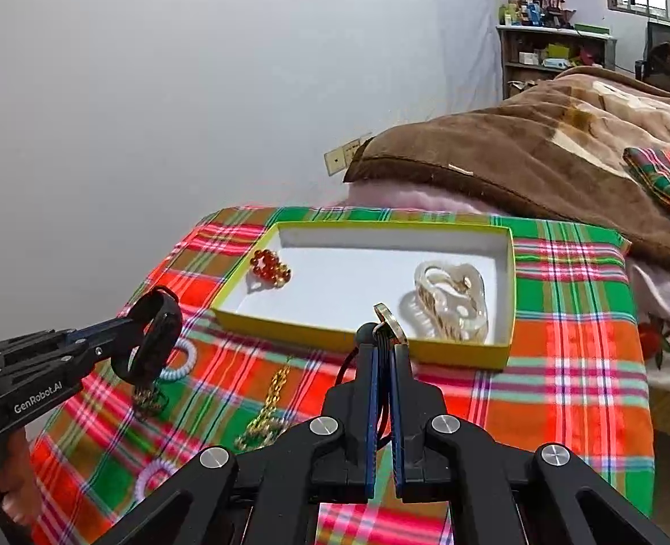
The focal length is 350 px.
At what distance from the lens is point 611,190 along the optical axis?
44.1 centimetres

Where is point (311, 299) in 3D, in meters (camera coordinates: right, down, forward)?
(-0.024, 0.027, 0.354)

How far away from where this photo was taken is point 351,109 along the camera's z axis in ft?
4.035

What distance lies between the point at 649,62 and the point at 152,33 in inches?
94.42

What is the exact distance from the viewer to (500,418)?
21.1 centimetres

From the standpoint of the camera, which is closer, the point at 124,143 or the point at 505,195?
the point at 505,195

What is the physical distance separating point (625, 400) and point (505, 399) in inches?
3.83

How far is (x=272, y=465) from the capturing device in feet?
0.216

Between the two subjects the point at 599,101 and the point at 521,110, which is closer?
the point at 521,110

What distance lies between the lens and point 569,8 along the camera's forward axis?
143.1 cm

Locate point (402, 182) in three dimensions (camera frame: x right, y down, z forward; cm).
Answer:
(10.1, -13.7, 51.7)

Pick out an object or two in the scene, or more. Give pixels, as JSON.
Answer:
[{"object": "gold ring", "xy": [391, 321]}, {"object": "gold chain", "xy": [268, 410]}]

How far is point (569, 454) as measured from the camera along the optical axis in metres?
0.057

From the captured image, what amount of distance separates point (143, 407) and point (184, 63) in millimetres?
886

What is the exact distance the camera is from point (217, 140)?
0.951 meters

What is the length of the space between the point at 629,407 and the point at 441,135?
0.497m

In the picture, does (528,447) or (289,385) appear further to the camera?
(289,385)

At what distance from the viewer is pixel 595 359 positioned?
0.705ft
